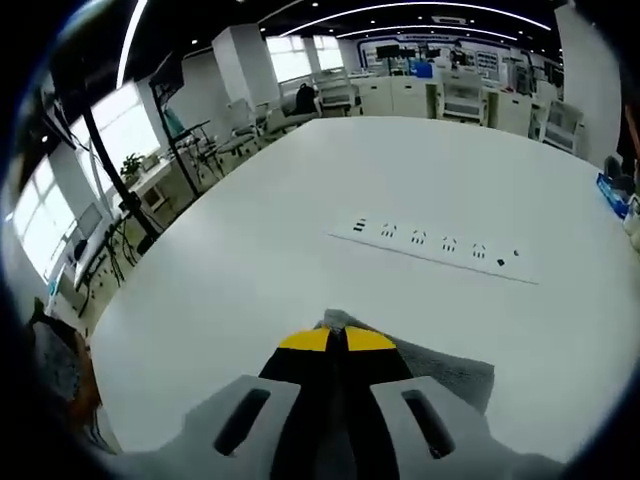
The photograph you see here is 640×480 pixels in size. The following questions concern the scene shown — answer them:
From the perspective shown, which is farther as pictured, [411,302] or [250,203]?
[250,203]

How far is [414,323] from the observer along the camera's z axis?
0.184 metres

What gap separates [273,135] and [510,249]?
11.985 ft

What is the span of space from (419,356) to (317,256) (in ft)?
0.572

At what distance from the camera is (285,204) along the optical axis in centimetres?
38.5

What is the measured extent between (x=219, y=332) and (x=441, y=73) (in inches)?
101.66

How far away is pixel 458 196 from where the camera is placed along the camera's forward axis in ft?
0.989

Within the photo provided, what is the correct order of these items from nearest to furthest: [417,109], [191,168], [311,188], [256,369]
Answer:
[256,369], [311,188], [191,168], [417,109]

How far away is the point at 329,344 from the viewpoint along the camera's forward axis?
0.316 feet

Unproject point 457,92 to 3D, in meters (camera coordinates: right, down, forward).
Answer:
(1.306, -1.470, 1.544)

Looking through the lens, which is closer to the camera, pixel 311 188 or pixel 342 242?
pixel 342 242

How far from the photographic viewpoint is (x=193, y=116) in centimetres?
310.6

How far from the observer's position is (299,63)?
422.9 centimetres

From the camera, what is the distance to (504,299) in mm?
167

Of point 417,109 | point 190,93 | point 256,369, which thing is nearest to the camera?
point 256,369

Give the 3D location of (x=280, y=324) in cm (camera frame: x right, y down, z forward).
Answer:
(-5.7, 10.0, 21.5)

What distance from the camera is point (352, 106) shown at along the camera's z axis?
7.226ft

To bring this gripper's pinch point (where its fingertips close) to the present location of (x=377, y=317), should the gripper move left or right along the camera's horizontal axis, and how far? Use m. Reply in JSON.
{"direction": "right", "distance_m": 0.035}

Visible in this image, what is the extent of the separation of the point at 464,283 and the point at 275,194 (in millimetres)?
372

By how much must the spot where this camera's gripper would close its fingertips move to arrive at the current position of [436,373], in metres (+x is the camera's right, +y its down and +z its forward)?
(0.076, 0.061, 0.004)

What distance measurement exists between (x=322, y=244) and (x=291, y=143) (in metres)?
0.502

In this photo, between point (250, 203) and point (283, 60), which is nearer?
point (250, 203)

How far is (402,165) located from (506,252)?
0.268m

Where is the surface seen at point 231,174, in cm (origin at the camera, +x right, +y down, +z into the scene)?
(-31.0, -18.4, 58.7)

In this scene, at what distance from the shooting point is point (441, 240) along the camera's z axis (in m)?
0.248

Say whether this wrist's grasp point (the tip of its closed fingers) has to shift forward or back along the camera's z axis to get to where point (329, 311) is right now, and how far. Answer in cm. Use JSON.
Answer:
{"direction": "forward", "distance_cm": 8.2}

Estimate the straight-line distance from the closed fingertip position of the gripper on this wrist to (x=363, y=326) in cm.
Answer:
8.0
